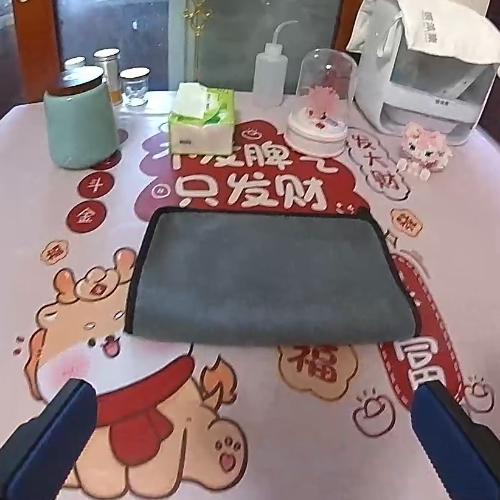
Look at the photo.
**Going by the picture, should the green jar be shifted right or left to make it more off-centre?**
left

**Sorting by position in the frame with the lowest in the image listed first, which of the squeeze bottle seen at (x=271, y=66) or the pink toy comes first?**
the pink toy

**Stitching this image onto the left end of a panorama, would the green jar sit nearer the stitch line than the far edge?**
no

